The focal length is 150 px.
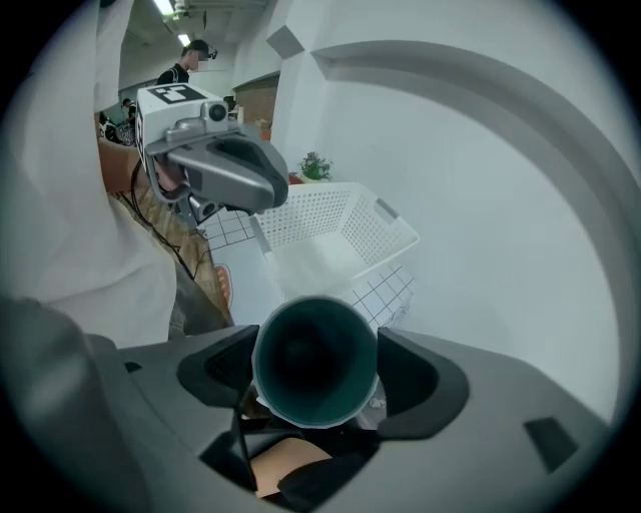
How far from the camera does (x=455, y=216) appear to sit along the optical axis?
423mm

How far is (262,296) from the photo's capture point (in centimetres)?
37.3

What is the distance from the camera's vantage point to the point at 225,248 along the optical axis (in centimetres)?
42.5

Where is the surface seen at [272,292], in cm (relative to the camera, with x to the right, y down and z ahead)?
(-12.5, 10.8, 38.7)

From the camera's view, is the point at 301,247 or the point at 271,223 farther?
the point at 301,247

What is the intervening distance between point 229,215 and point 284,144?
30.73 inches

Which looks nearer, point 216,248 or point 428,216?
point 216,248

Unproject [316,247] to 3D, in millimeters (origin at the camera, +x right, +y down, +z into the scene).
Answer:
(-10, -12, 516)

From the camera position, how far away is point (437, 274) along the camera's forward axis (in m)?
0.526

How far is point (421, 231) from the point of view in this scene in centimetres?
55.5

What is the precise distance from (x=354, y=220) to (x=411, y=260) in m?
0.342

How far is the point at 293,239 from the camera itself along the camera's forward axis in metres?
0.490

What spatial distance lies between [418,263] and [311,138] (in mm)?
1079

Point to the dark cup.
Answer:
(313,363)

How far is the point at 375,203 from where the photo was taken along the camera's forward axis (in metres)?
0.435

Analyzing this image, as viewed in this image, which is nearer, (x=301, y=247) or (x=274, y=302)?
(x=274, y=302)

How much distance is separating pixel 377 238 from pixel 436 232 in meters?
0.274

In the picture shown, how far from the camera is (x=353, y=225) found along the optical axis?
1.725ft
